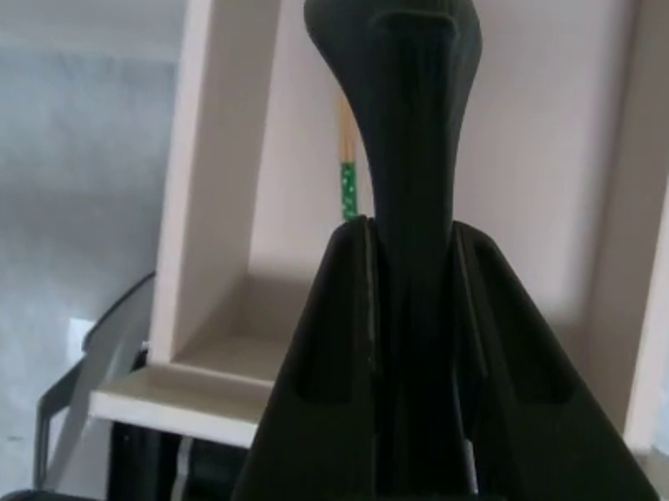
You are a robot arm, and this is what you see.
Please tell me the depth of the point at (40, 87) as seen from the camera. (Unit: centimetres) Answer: Around 104.4 centimetres.
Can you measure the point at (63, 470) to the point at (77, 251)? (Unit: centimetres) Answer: Around 43.5 centimetres.
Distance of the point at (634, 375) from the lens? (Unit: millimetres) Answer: Around 341 millimetres.
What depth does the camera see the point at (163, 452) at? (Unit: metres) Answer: Around 0.759 metres.
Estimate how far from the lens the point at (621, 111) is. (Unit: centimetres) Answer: Around 44.3 centimetres.
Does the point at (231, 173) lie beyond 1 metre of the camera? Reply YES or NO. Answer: NO.
